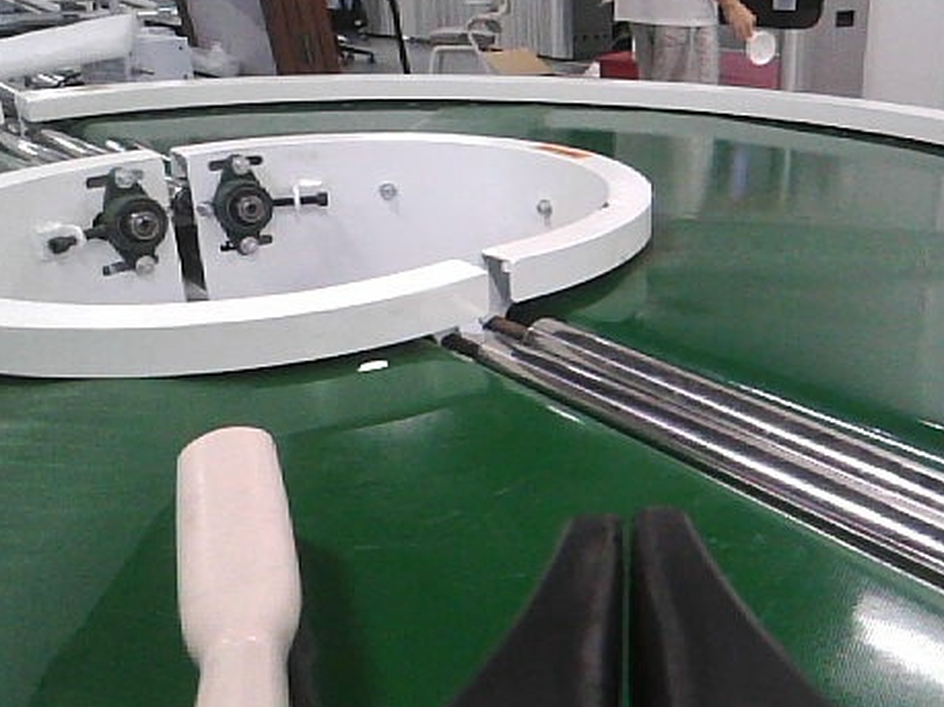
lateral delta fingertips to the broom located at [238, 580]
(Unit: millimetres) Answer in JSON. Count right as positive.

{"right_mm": -120}

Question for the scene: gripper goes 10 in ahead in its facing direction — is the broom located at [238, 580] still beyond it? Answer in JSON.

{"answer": false}

